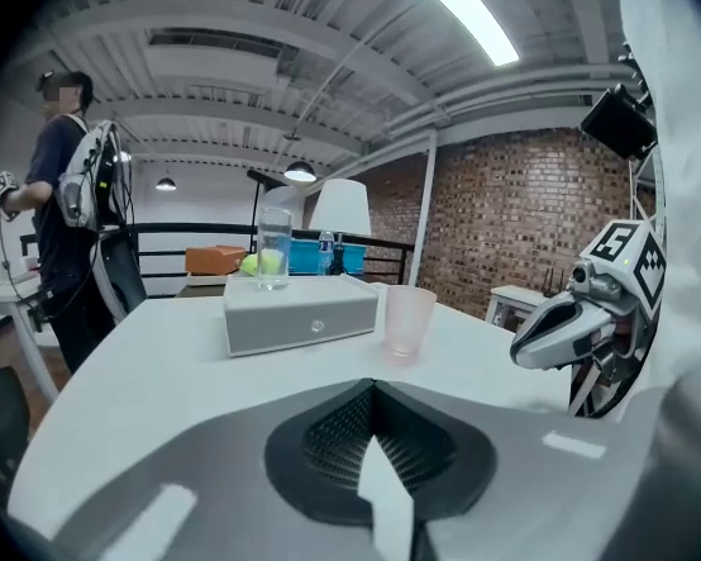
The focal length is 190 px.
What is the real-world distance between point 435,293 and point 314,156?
434.8cm

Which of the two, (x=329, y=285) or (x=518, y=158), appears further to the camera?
(x=518, y=158)

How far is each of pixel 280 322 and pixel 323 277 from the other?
190mm

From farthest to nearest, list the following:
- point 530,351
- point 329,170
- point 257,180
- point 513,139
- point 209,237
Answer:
point 329,170, point 209,237, point 513,139, point 257,180, point 530,351

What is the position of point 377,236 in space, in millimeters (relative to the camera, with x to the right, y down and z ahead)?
(465, -777, 3261)

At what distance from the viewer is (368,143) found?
346.0cm

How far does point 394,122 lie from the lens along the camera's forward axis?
7.232 ft

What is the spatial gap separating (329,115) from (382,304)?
11.819 ft

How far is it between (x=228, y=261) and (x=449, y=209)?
2.306 metres

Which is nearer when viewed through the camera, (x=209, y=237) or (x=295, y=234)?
(x=295, y=234)

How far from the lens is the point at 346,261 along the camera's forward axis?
94.6 cm

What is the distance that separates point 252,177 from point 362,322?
3.041 feet

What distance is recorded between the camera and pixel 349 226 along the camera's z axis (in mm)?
599

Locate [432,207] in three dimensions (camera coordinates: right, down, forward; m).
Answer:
(1.049, -0.976, 2.276)

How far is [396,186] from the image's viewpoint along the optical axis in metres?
2.853

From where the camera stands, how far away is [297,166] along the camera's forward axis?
2.760 metres

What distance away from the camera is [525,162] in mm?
1250

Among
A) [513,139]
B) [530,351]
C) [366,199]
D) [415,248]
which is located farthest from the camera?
[415,248]

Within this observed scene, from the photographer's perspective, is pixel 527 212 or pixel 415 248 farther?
pixel 415 248

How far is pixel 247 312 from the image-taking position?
9.12 inches

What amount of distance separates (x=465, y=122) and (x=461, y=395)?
2.924 meters

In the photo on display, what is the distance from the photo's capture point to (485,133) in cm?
155.3

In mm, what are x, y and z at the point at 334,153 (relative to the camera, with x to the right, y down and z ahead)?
(-425, -2968, 4061)
